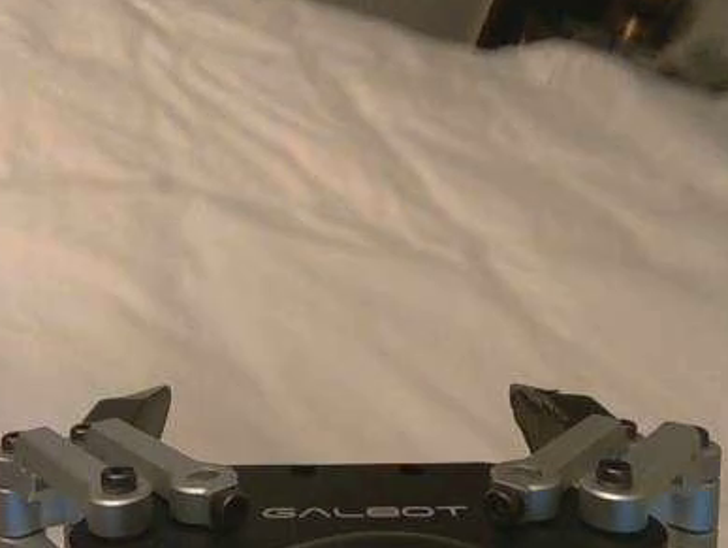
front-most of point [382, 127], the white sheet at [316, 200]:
the white sheet at [316, 200]
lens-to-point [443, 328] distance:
58.2 centimetres
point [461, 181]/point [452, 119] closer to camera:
point [461, 181]
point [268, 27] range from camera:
120.1 centimetres
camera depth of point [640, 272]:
82.0 centimetres
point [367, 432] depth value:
47.0 centimetres
